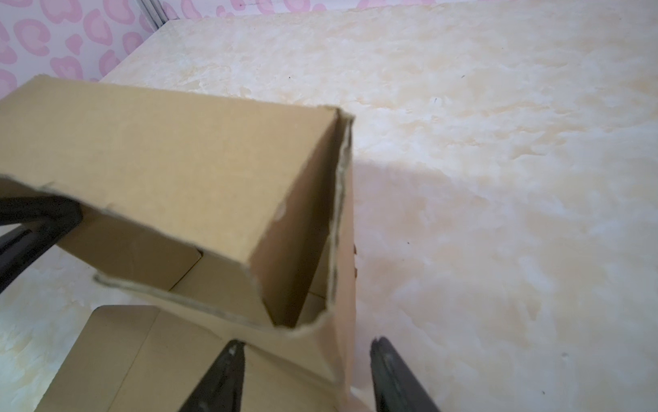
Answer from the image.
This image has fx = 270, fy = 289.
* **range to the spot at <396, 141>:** 0.290 metres
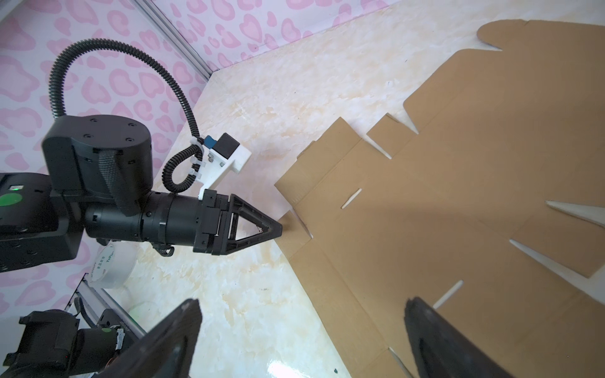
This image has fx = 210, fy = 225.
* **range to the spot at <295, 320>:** 0.270 metres
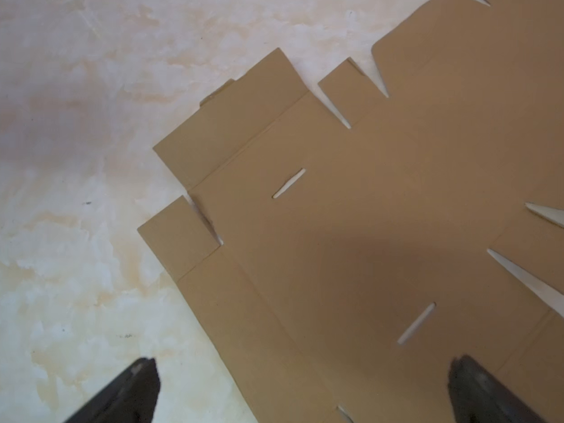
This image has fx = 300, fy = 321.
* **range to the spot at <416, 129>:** 0.264 metres
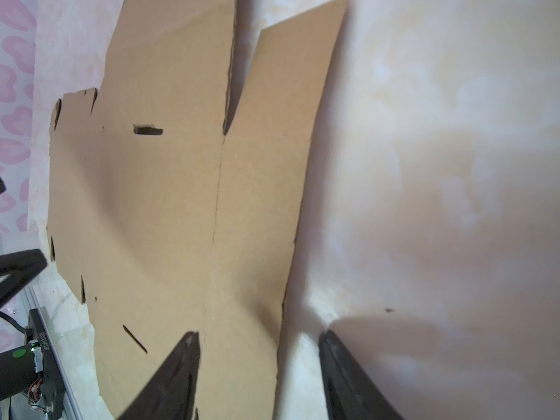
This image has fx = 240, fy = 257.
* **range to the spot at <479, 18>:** 0.075 metres
